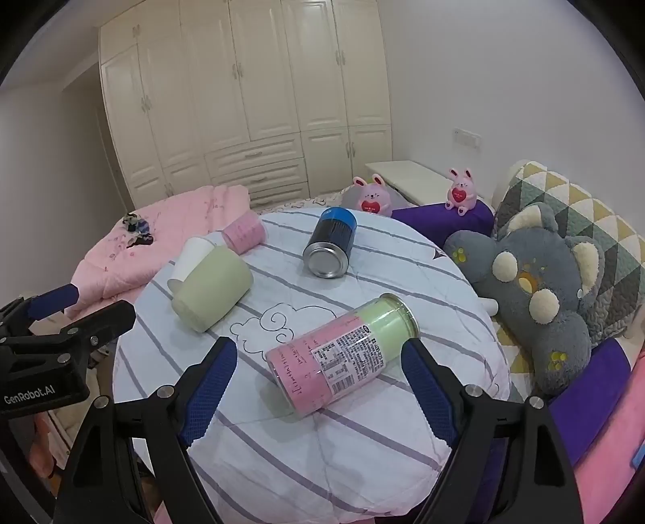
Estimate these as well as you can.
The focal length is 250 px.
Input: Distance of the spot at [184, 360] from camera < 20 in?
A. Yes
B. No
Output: A
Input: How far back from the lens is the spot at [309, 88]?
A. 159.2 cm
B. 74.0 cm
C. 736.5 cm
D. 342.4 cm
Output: A
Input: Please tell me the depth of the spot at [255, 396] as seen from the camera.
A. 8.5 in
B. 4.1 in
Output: A
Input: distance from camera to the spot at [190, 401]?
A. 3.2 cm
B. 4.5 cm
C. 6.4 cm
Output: C
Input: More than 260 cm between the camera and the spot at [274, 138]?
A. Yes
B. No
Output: B
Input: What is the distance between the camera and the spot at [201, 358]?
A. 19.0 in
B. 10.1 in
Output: B
